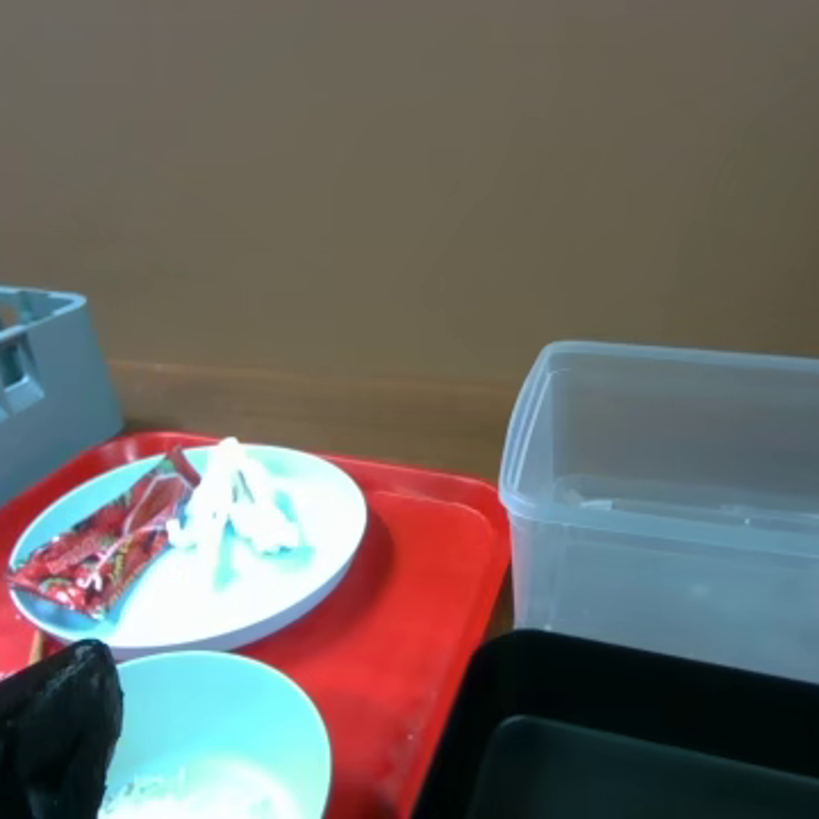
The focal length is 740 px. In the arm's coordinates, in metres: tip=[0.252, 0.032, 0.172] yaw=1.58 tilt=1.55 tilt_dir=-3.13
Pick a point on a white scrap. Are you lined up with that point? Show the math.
White scrap: at (242, 506)
Going straight down, the gripper lands: below the picture
Offset right in the picture ~ -0.134 m
Offset up in the picture ~ 0.292 m
Picture right, in the arm's axes = (cos(yaw), sin(yaw)) = (cos(1.58), sin(1.58)) = (-0.009, 1.000)
Picture up, in the arm's axes = (-sin(yaw), cos(yaw)) = (-1.000, -0.009)
Move = offset right * picture right + offset up * picture up = -0.134 * (-0.009, 1.000) + 0.292 * (-1.000, -0.009) = (-0.291, -0.137) m
New position = tip + move = (0.252, 0.032) + (-0.291, -0.137) = (-0.039, -0.105) m
Length of the move = sqrt((-0.291)**2 + (-0.137)**2) = 0.322 m
Lined up (within 0.02 m)? 0.322 >= 0.02, so no
